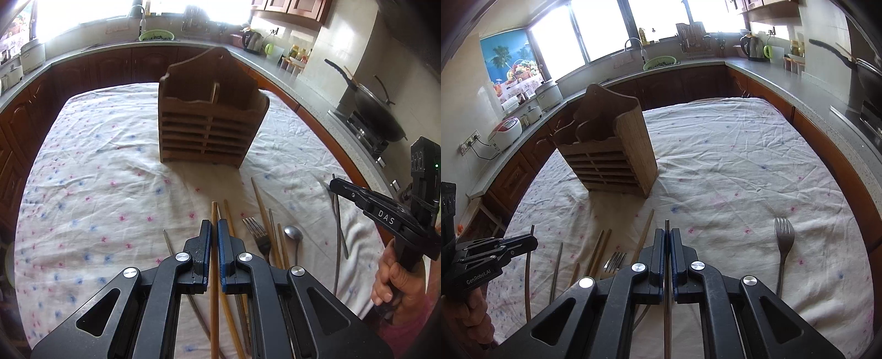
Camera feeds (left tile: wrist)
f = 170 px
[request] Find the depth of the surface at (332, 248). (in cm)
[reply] About 23.5 cm
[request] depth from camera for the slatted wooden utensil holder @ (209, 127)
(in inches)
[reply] About 9.1 in
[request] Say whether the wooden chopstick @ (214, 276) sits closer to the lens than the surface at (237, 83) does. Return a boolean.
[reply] True
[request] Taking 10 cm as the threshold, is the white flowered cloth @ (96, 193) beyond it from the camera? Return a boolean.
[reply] True
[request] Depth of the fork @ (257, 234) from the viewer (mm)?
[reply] About 228 mm
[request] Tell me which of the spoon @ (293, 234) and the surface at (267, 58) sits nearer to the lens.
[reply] The spoon @ (293, 234)
